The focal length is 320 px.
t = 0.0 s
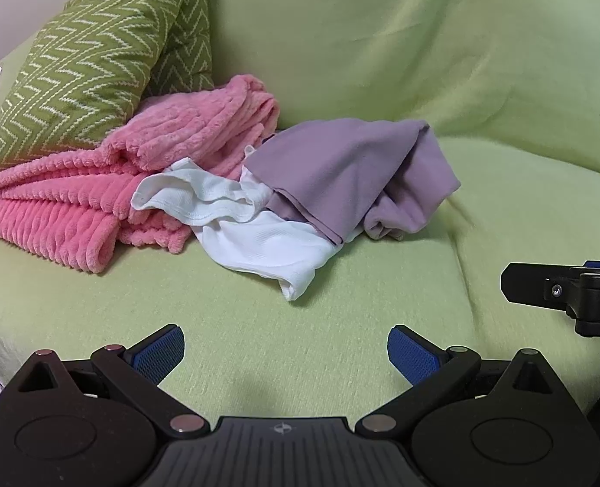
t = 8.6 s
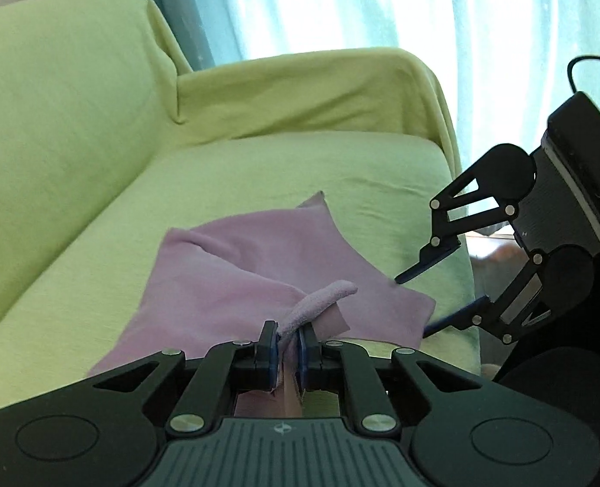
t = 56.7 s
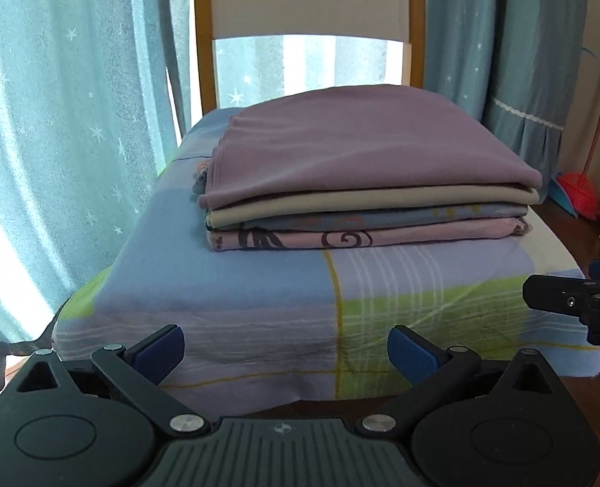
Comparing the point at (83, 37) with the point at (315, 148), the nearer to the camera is the point at (315, 148).
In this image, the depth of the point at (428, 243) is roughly twenty-one centimetres.
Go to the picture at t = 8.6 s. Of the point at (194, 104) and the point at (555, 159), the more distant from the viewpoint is the point at (194, 104).
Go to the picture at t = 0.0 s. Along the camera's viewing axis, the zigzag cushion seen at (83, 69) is thirty-one centimetres out.
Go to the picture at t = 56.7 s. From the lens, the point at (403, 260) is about twenty centimetres away.
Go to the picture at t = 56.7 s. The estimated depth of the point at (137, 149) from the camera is forty-one centimetres.
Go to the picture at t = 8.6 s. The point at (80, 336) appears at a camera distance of twenty-six centimetres.
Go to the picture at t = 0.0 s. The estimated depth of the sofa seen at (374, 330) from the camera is twenty-three centimetres.
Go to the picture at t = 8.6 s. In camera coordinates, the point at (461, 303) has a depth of twenty-five centimetres.
